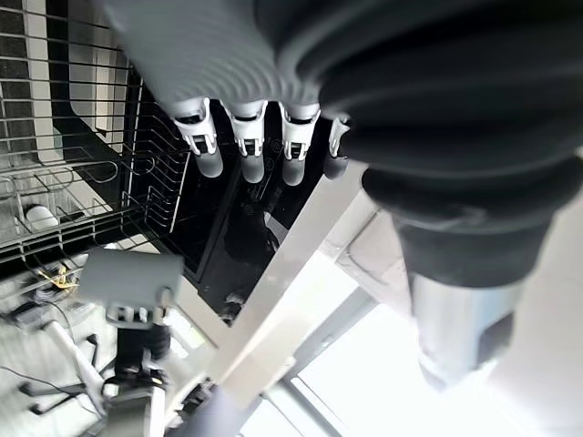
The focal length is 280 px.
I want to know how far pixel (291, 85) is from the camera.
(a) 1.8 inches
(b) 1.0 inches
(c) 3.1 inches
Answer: (c)
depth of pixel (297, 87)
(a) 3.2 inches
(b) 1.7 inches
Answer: (a)
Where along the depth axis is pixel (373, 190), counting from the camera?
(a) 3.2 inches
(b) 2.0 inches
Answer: (a)
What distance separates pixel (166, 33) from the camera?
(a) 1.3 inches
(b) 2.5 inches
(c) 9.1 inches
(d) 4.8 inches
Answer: (b)
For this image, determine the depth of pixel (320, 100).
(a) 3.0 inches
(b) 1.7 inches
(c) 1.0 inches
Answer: (a)
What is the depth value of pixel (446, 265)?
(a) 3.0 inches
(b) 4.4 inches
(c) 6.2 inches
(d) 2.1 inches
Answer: (a)
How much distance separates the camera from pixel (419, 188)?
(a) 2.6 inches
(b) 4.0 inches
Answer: (a)
